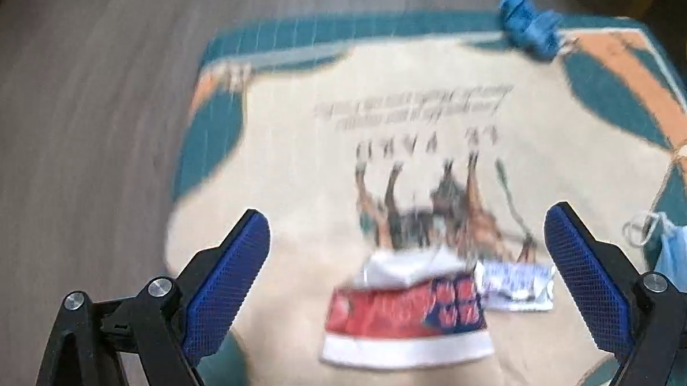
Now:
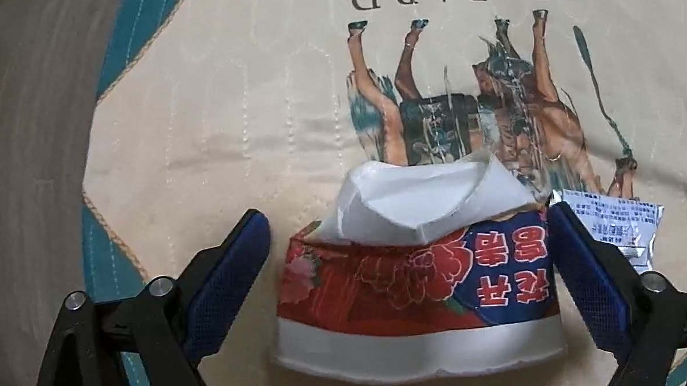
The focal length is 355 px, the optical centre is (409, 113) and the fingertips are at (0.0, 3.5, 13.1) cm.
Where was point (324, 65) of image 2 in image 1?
[341, 192]
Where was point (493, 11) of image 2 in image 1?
[443, 155]
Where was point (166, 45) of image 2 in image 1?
[233, 175]
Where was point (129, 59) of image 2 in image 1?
[204, 181]
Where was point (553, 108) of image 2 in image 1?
[478, 215]
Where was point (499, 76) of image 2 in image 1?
[446, 197]
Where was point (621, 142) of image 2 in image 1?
[525, 231]
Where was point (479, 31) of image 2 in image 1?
[434, 169]
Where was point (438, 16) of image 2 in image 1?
[409, 161]
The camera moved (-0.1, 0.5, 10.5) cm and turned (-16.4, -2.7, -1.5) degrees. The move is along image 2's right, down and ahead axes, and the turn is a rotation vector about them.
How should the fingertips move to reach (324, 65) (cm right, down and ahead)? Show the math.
Match in image 1: (341, 192)
Lens distortion: small
Corrected for the turn = (341, 192) rotated by (16.4, 2.7, 1.5) degrees = (359, 87)
Shift in x = 359 - 324 = 35 px
Pixels from centre = 359 - 409 = -50 px
Depth = (focal length × move right - pixels from centre × move ahead) / shift = (355 × (-0.1) - (-50) × 10.5) / 35 = (-35.5 - (-525)) / 35 = 489.5 / 35 = 14.0 cm
Right of the camera = (x - centre x) × depth / focal length = (324 - 409) × 14.0 / 355 = -3.4 cm
Down from the camera = (y - centre y) × depth / focal length = (65 - 113) × 14.0 / 355 = -1.9 cm
Offset = (right, down, depth) - fingertips = (-3.4, -1.9, 14.0) - (0.0, 3.5, 13.1) = (-3.4, -5.4, 0.9) cm
Is that point where the fingertips would close? no
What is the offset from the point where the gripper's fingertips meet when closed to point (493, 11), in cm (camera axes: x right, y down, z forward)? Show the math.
Match in image 1: (443, 155)
Lens distortion: too large to triangulate
Estimated depth ≈ 15.4 cm
Right of the camera ≈ 3.8 cm
Down from the camera ≈ -4.7 cm
Offset = (right, down, depth) - fingertips = (3.8, -4.7, 15.4) - (0.0, 3.5, 13.1) = (3.8, -8.2, 2.3) cm
Is that point where the fingertips would close? no
